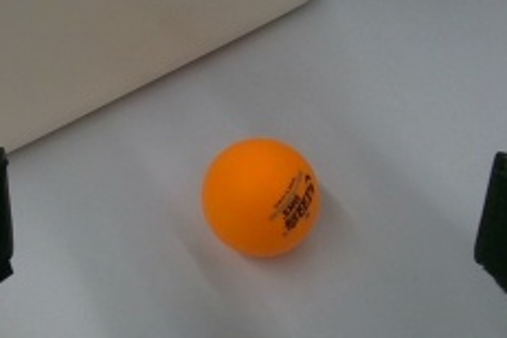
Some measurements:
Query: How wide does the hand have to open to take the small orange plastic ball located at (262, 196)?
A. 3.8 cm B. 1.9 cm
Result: A. 3.8 cm
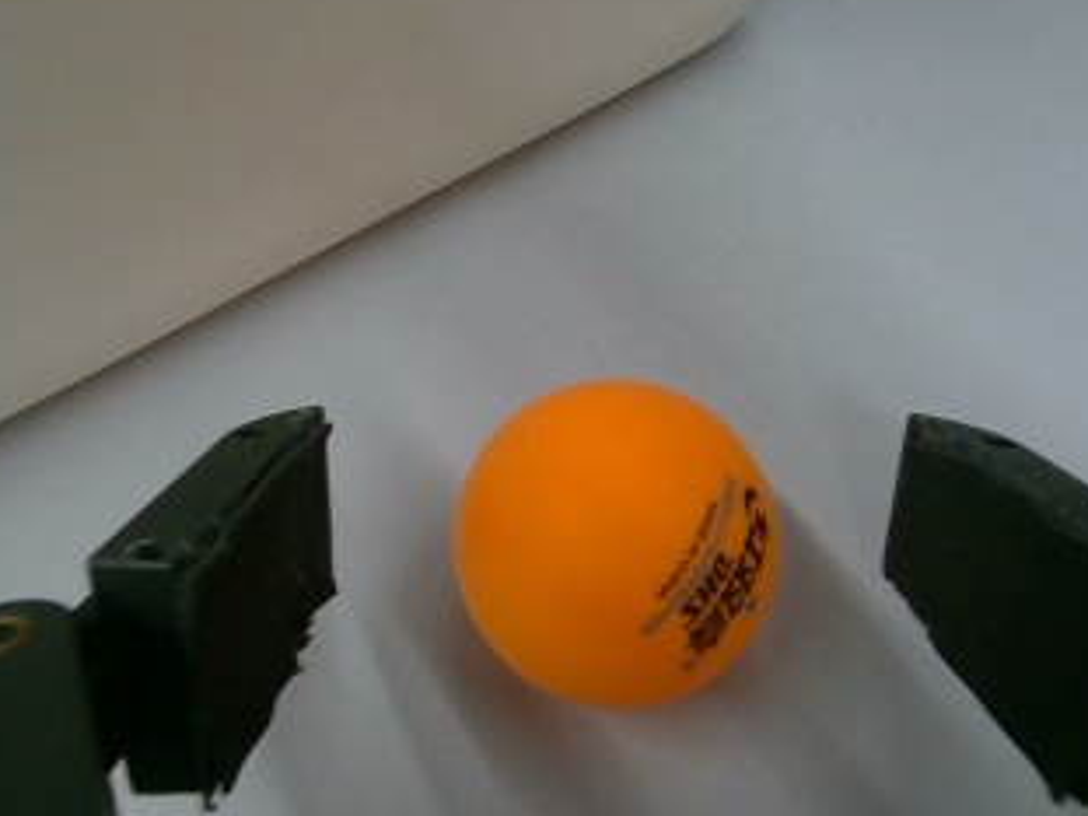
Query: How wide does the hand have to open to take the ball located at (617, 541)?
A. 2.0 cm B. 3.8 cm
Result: B. 3.8 cm
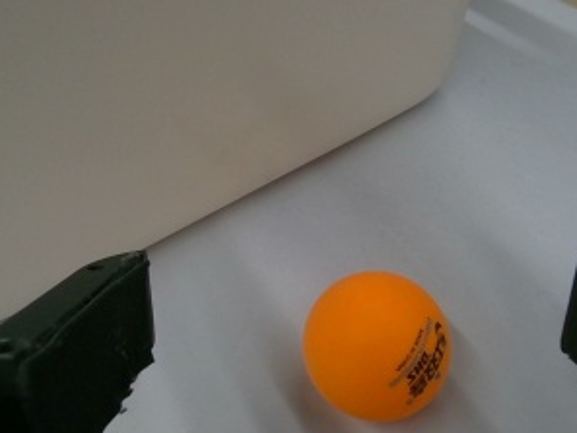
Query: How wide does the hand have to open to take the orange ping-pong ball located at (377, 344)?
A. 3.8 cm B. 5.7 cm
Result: A. 3.8 cm
